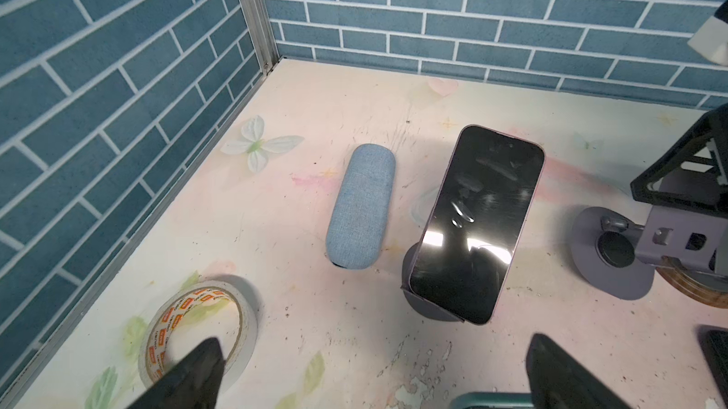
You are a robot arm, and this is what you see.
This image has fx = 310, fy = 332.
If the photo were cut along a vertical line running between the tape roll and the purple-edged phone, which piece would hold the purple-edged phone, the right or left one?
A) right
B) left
A

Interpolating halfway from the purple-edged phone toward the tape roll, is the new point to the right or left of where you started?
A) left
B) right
A

